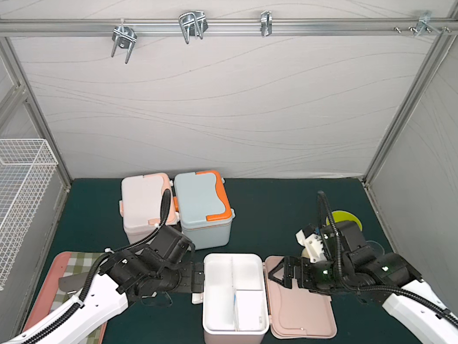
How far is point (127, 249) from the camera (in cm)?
58.1
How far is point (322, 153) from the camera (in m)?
1.191
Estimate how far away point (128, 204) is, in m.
0.967
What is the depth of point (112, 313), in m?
0.491
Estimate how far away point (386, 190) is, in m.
1.161
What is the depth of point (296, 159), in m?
1.210
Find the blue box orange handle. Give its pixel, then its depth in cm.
(208, 215), 93.3 cm
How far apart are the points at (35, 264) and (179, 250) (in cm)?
70.9
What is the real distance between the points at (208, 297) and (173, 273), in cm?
20.6
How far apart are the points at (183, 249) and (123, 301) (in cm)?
14.9
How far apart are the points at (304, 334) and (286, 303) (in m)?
0.085
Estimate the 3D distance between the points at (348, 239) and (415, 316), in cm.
15.4
